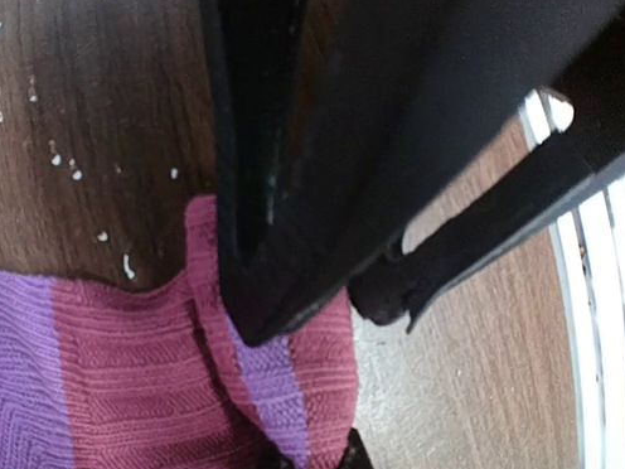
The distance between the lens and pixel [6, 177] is 77 mm.
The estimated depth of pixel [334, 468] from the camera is 74 mm.
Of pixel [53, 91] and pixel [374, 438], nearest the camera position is pixel [53, 91].
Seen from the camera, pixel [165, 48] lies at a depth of 92 mm.
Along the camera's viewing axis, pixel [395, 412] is 111 mm out.
